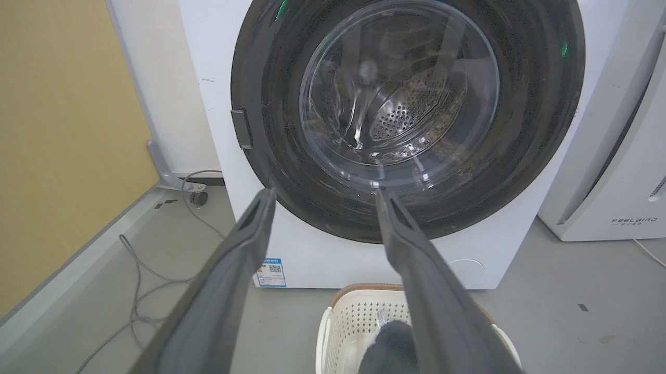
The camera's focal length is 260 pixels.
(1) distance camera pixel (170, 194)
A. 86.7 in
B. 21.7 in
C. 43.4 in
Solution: C
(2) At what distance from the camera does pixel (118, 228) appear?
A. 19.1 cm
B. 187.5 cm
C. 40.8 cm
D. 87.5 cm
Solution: D
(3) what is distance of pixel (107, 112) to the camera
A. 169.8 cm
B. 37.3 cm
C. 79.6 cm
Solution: C
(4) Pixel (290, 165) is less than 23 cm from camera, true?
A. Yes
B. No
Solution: B
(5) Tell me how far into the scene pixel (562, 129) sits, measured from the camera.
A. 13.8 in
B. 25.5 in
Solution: A
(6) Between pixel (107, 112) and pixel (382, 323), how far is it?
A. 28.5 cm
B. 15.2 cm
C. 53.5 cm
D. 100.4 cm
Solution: D
